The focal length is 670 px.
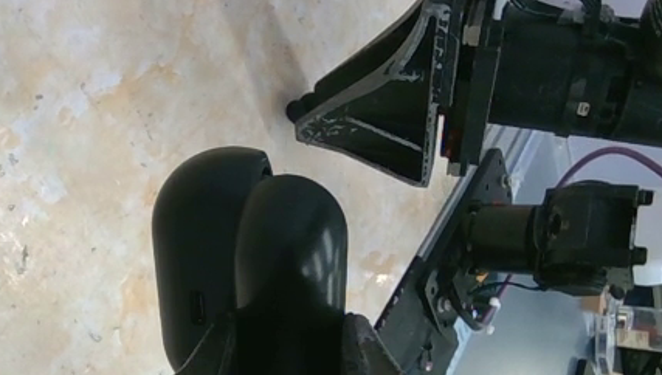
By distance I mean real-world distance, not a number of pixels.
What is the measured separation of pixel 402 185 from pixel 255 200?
40.5 cm

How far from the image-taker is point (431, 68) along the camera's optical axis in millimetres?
323

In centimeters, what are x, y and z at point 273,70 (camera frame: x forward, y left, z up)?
(39.9, 3.4, 6.8)

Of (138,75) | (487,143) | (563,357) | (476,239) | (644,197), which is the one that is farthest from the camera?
(563,357)

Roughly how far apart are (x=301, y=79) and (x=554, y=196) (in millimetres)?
260

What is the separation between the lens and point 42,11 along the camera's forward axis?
0.898ft

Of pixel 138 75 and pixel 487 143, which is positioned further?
pixel 487 143

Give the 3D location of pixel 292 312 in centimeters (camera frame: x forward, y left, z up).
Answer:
(13.0, 0.8, -2.5)

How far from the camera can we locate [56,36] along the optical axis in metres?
0.28

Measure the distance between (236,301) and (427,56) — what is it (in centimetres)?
20.2

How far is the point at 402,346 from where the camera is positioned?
52.9 centimetres

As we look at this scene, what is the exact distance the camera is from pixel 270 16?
0.40 metres

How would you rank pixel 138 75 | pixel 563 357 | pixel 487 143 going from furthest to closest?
pixel 563 357 > pixel 487 143 > pixel 138 75

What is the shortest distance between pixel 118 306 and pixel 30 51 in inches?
4.65

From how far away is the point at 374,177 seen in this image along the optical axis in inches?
19.51

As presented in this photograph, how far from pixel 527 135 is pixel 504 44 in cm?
47.0

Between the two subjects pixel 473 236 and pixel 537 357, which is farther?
pixel 537 357

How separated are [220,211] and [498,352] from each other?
61.7 centimetres

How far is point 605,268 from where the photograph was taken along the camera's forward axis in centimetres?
51.6

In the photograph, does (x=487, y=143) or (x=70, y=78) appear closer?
(x=70, y=78)

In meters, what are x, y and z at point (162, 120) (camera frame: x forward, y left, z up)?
(0.328, 0.083, 0.033)

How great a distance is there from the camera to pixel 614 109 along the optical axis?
31.4 centimetres

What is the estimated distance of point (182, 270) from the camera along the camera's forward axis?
0.475 ft
